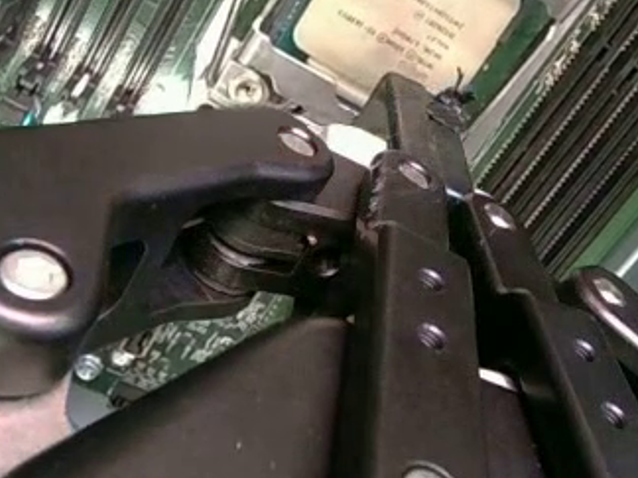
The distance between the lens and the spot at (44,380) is 7.0cm.
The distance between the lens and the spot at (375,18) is 17.7cm.
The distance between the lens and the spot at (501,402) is 9.1cm.
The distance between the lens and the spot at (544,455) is 8.4cm.
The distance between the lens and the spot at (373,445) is 6.7cm.
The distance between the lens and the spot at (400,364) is 7.7cm.
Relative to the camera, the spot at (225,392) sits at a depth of 7.4cm.
